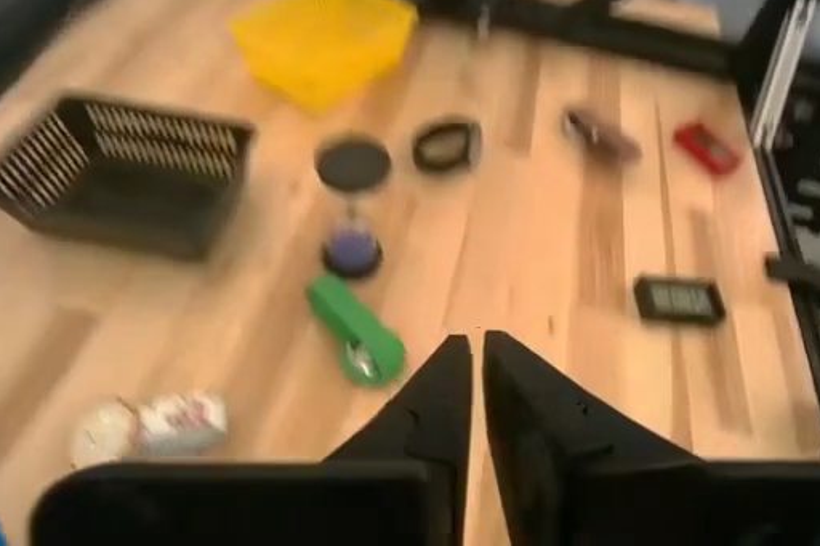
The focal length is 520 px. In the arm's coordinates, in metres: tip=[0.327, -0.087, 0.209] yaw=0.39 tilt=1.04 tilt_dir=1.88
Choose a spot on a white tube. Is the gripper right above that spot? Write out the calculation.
White tube: at (162, 426)
Spot straight below the gripper: below the picture
Offset right in the picture ≈ -0.131 m
Offset up in the picture ≈ 0.050 m
Picture right, in the arm's axes = (cos(yaw), sin(yaw)) = (cos(0.39), sin(0.39)) = (0.925, 0.380)
Picture up, in the arm's axes = (-sin(yaw), cos(yaw)) = (-0.380, 0.925)
Move = offset right × picture right + offset up × picture up = -0.131 × (0.925, 0.380) + 0.050 × (-0.380, 0.925) = (-0.140, -0.004) m
Target = tip + move = (0.327, -0.087) + (-0.140, -0.004) = (0.187, -0.091) m
Length of the move = √((-0.140)² + (-0.004)²) = 0.140 m
Lined up (within 0.02 m)? 0.140 ≥ 0.02, so no
